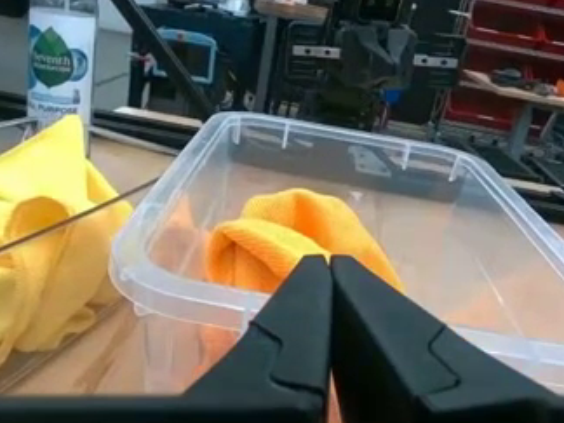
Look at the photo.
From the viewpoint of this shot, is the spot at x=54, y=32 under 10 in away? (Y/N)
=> N.
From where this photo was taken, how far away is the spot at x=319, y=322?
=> Depth: 7.7 cm.
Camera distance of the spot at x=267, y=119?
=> Estimated at 39.1 cm.
